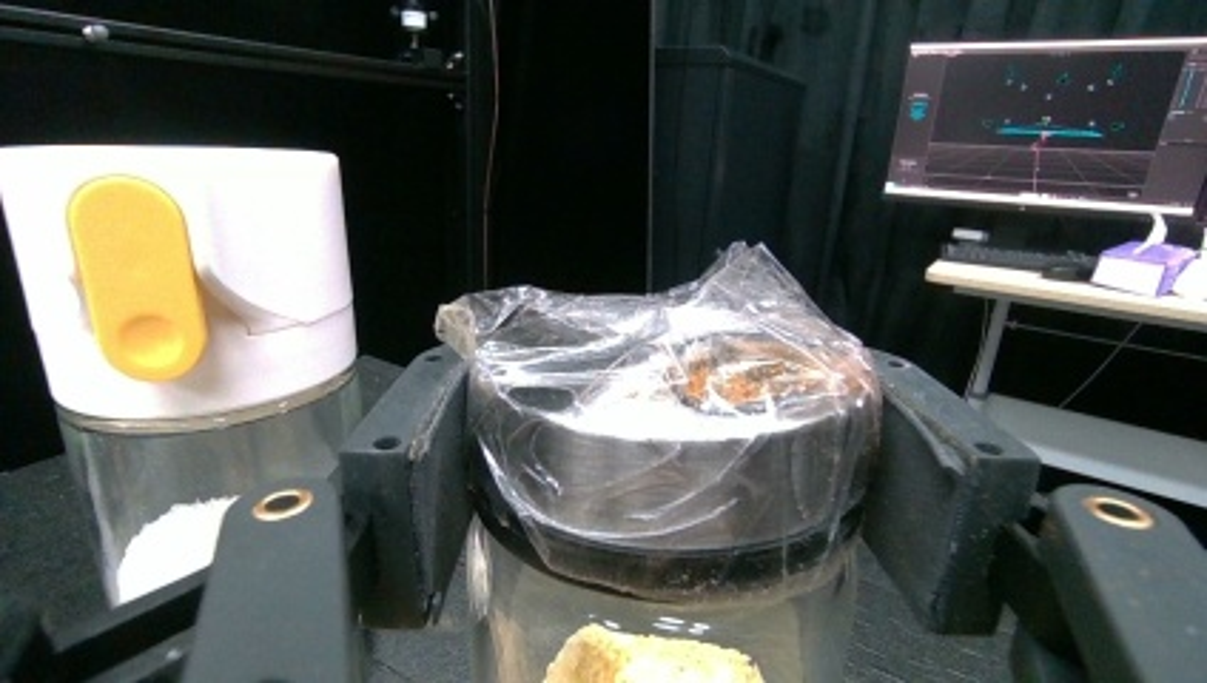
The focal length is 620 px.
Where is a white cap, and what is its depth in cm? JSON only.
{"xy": [183, 243], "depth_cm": 9.9}
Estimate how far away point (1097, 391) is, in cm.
148.9
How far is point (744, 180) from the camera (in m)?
1.532
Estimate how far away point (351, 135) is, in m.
1.176
